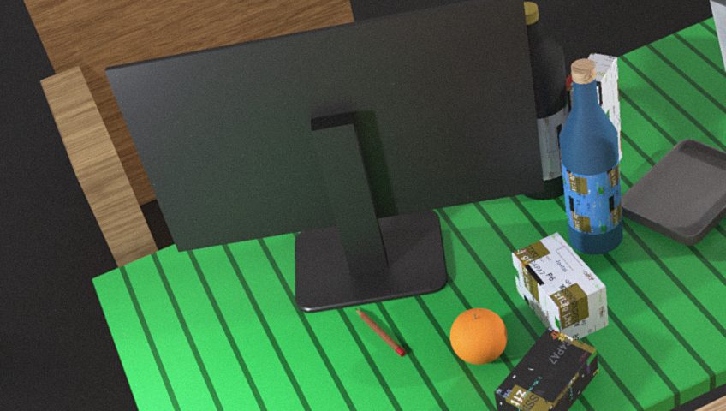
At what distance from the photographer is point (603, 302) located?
1547 millimetres

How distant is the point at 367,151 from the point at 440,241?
0.697ft

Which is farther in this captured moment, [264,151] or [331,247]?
[331,247]

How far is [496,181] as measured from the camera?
5.415 ft

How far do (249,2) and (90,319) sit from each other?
908 mm

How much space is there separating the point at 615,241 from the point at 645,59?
0.436 m

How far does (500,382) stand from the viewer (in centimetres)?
154.4

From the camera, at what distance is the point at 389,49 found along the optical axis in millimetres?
1494

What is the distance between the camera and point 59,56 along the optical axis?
2.974 meters

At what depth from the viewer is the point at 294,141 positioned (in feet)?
5.205

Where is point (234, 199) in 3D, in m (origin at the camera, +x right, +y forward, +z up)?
(-0.177, 1.649, 0.009)

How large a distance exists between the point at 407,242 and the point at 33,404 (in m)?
1.468

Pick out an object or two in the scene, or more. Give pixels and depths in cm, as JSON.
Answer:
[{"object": "pen", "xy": [381, 333], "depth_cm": 163.1}, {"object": "box", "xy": [561, 288], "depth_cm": 154.1}]

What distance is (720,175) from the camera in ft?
5.715

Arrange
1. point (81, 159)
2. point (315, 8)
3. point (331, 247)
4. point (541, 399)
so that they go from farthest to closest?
point (315, 8)
point (81, 159)
point (331, 247)
point (541, 399)

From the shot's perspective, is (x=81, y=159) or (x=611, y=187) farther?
(x=81, y=159)

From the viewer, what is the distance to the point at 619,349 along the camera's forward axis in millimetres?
1547

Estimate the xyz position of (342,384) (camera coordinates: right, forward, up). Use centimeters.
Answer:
(-2.8, 158.9, -23.8)
